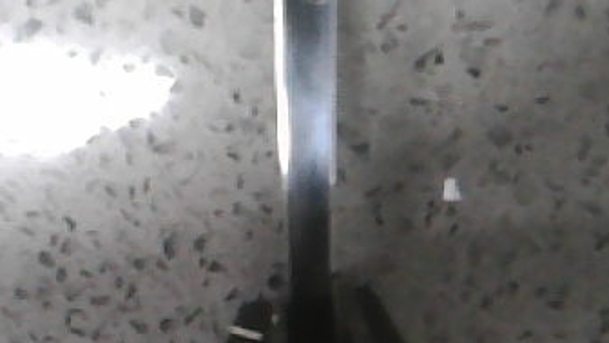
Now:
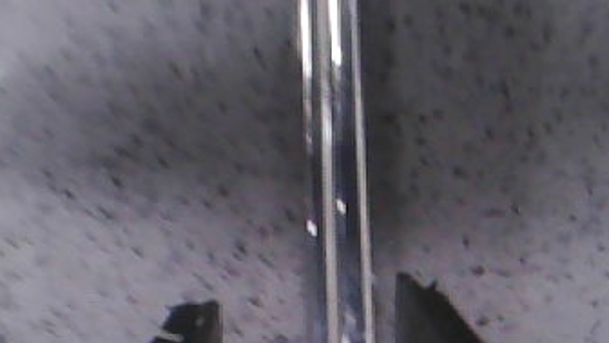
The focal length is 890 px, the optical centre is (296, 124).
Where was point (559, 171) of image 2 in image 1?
out of view
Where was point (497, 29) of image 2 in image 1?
out of view
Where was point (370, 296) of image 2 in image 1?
out of view
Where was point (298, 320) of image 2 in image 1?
out of view
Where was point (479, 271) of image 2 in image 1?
out of view
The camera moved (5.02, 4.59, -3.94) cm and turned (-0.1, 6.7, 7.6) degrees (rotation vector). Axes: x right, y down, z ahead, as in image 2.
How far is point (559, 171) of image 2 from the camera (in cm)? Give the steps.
Same point in image 1: out of view, so can't triangulate
Estimated depth ≈ 19.3 cm
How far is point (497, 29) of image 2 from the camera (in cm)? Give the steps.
Same point in image 1: out of view, so can't triangulate
Estimated depth ≈ 18.3 cm
